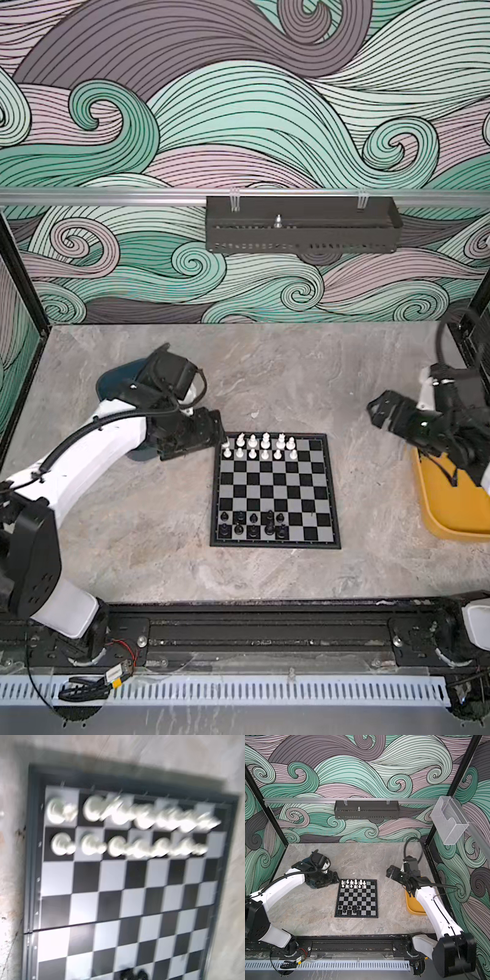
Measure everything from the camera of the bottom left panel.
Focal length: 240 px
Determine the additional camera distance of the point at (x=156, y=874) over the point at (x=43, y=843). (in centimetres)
8.0
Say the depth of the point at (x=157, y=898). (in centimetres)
26.9
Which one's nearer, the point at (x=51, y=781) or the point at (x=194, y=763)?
point at (x=51, y=781)
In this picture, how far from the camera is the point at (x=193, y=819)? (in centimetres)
26.2
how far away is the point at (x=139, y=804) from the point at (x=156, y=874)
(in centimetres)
7.2
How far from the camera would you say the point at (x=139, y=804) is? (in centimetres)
23.0
